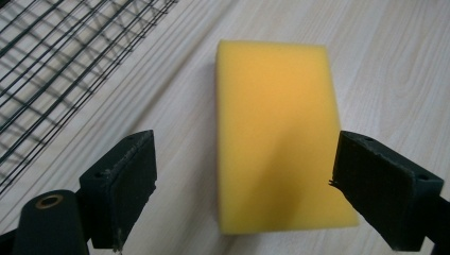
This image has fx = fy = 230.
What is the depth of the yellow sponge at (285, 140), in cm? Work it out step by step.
Actual size ≈ 10.9 cm
Edges: (283, 44), (288, 230)
Apparent size = √((288 − 283)² + (230 − 44)²) = 186 px
Depth = focal length × actual size ÷ apparent size = 230 × 10.9 ÷ 186 = 13.5 cm
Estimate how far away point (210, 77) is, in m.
0.16
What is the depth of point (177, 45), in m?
0.17
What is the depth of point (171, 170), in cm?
14.3
